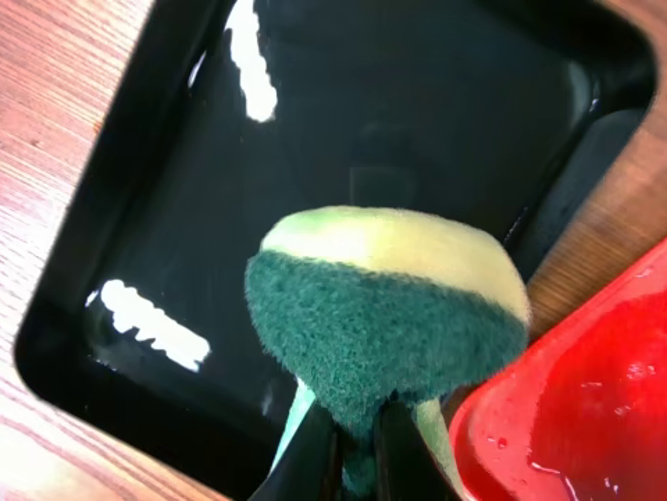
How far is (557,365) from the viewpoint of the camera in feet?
0.75

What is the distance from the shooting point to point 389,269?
8.3 cm

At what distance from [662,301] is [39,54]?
1.091 ft

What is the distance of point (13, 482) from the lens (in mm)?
291

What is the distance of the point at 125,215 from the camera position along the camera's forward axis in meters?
0.23

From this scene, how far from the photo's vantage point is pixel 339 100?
0.704 ft

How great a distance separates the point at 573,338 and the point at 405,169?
124mm

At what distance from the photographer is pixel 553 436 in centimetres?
23.9

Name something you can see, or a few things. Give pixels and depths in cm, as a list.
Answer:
- black tray (332, 125): 21.8 cm
- sponge (388, 313): 7.9 cm

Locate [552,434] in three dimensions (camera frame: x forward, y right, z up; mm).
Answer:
(239, 120, -101)

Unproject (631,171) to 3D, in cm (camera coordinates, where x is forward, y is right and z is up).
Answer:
(20.8, 14.4, 3.8)

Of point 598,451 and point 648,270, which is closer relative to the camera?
point 648,270

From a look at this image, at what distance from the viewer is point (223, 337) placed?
248mm

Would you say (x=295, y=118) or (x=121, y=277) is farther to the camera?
(x=121, y=277)

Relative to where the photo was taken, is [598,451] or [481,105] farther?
[598,451]

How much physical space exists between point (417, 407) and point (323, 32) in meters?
0.18

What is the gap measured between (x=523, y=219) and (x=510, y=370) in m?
0.08

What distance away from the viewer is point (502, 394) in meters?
0.24
